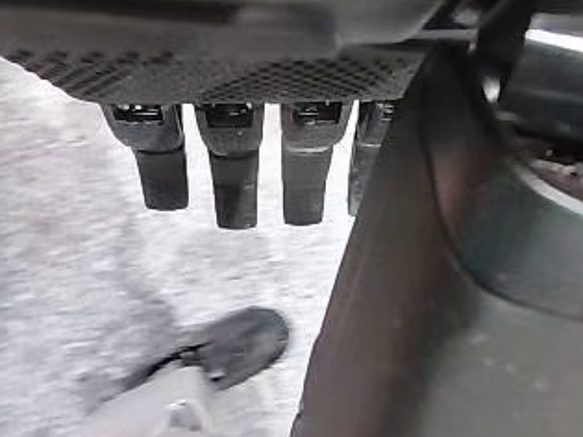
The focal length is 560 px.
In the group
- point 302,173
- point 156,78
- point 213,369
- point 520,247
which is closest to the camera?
point 520,247

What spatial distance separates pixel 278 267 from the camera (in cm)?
60.7

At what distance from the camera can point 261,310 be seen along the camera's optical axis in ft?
1.932

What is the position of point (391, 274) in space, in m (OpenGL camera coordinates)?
(0.011, -0.006, -0.061)

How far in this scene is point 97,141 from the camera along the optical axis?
61.7 centimetres

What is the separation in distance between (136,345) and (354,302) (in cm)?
55.0

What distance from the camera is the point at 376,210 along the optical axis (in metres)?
0.065

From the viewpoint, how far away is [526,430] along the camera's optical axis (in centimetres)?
6.2

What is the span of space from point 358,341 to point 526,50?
0.114 ft

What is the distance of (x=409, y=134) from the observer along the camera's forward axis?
0.202 feet

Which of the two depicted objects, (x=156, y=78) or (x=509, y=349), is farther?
(x=156, y=78)

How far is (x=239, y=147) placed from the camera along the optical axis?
0.152m

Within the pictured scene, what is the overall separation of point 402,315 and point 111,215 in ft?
1.900

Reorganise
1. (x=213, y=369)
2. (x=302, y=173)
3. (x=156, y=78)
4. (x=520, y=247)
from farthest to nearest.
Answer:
(x=213, y=369)
(x=302, y=173)
(x=156, y=78)
(x=520, y=247)

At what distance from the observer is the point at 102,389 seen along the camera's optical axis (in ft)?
1.846

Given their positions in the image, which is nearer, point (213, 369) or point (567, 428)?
point (567, 428)

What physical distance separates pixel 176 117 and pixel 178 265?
0.482 meters

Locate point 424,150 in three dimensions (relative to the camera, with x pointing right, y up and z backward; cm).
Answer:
(1.3, 0.7, -5.9)

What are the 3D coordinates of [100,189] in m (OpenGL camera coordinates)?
(-0.207, 0.030, -0.606)

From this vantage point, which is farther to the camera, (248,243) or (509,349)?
(248,243)

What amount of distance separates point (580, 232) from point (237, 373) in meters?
0.526

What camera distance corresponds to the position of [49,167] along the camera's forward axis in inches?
23.83

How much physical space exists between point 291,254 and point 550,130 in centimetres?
55.6
